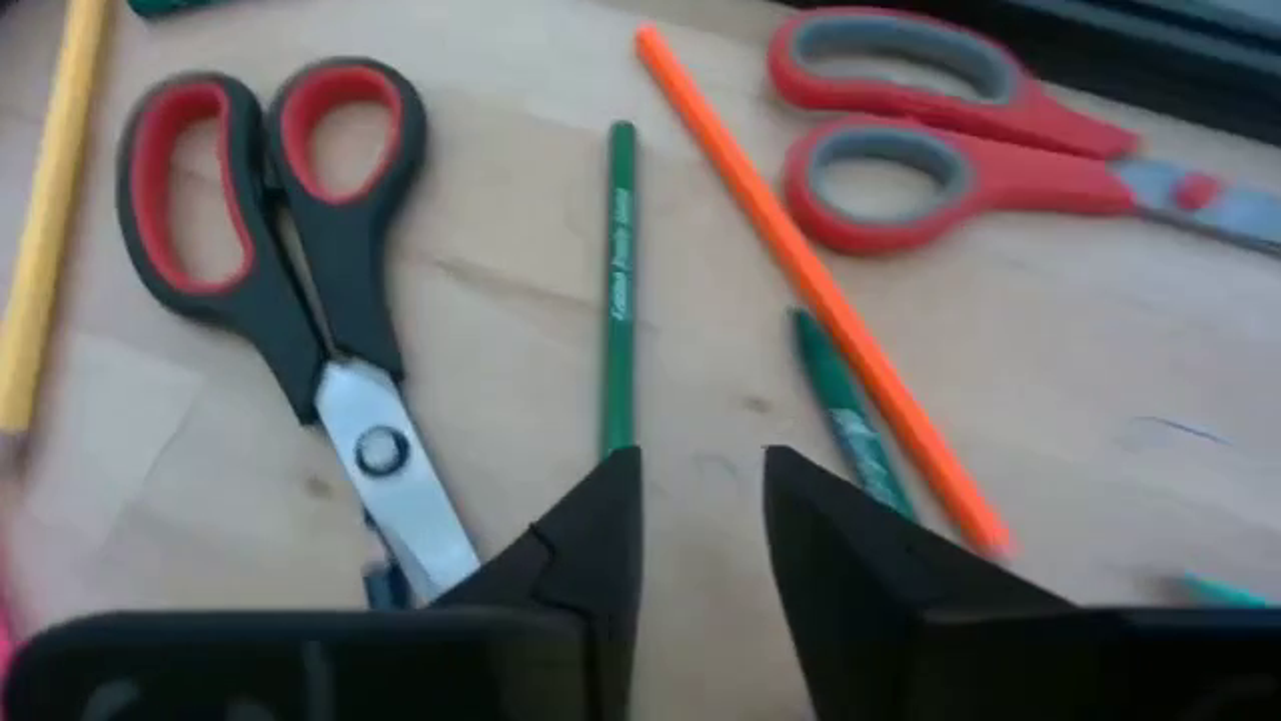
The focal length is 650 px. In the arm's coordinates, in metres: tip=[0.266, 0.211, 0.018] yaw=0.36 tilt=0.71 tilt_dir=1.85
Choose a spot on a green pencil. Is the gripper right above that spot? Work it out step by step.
Green pencil: pixel (617, 283)
Spot straight below the gripper: (682, 511)
Offset right in the image ≈ -0.015 m
Offset up in the image ≈ 0.053 m
Image right, in the arm's axes = (cos(yaw), sin(yaw)) = (cos(0.36), sin(0.36)) = (0.936, 0.352)
Image up, in the arm's axes = (-sin(yaw), cos(yaw)) = (-0.352, 0.936)
Move = offset right × image right + offset up × image up = -0.015 × (0.936, 0.352) + 0.053 × (-0.352, 0.936) = (-0.033, 0.044) m
Goal = tip + move = (0.266, 0.211) + (-0.033, 0.044) = (0.233, 0.255) m
Distance to move = √((-0.033)² + 0.044²) = 0.055 m
Lined up (within 0.02 m)? 0.055 ≥ 0.02, so no
